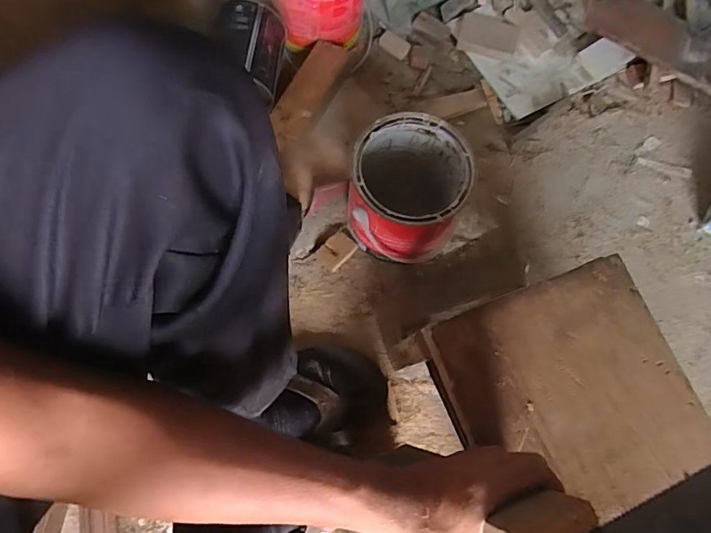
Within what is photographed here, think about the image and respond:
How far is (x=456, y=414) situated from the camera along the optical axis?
0.433 m

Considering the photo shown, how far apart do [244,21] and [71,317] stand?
1.783 ft

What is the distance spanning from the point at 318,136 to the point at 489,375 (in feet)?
1.432

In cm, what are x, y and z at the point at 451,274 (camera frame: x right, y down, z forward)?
(14.1, 1.1, 68.6)

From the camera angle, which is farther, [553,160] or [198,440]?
[553,160]

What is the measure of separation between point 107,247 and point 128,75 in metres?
0.087

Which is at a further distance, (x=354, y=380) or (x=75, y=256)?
(x=354, y=380)

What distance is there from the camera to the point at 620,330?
1.508 ft

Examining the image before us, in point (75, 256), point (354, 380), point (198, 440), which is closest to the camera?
point (75, 256)

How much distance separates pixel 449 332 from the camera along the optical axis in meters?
0.438

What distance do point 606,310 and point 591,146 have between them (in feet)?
1.346

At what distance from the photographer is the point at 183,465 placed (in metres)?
0.282

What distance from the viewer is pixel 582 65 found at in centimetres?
79.6

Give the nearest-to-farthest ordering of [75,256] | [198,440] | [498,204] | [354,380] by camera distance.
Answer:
[75,256] < [198,440] < [354,380] < [498,204]

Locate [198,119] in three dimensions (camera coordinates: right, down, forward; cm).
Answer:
(-7.2, -6.8, 21.4)

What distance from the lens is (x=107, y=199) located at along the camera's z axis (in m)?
0.221

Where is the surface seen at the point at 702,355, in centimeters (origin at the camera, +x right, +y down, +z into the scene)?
(51.0, 13.0, 68.5)

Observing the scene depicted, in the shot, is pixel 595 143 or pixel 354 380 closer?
pixel 354 380

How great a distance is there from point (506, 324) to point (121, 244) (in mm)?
346

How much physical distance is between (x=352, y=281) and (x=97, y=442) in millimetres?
451

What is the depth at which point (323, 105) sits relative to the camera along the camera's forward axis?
0.696m

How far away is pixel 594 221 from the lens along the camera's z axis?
2.410 ft

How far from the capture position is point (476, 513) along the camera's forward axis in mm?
326
